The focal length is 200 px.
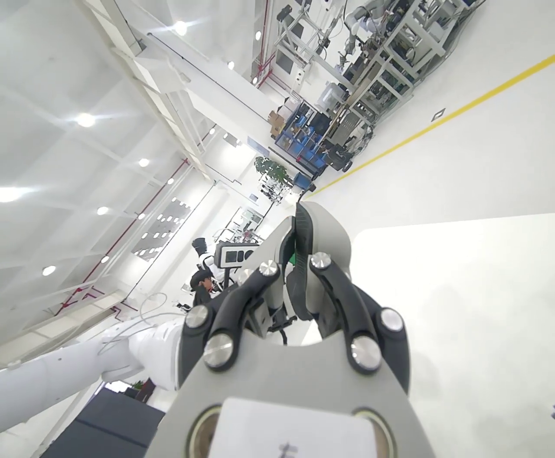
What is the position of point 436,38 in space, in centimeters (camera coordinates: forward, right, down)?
(276.6, 203.8, -252.0)

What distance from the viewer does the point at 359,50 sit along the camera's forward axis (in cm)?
338.7

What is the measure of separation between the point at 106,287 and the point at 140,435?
179.38 inches

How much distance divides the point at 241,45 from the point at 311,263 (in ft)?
22.966

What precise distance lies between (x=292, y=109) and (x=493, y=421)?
5773mm

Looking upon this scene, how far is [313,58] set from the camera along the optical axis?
366.2 centimetres

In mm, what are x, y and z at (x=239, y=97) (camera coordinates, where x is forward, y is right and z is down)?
(4532, -1295, -2743)

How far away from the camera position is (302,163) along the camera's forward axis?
576.2 centimetres

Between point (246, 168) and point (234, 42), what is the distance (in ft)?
11.294

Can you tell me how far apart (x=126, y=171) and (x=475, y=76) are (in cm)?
667.8

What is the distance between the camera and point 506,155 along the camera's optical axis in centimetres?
114.2

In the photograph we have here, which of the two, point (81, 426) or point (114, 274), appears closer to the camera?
point (81, 426)

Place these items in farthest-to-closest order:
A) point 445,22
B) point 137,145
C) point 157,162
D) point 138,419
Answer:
point 157,162
point 137,145
point 138,419
point 445,22

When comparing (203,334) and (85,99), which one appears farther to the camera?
(85,99)

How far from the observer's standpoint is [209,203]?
22.261 ft

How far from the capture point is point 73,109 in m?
3.407

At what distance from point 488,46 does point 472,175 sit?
180.8cm

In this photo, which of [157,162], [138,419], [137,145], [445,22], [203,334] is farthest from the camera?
[157,162]

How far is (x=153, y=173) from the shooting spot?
221.45 inches

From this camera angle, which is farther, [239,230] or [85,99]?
[239,230]

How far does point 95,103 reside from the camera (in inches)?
144.89

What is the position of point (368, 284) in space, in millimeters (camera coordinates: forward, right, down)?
(487, 189, 177)

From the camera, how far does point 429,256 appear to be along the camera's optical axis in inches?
15.40
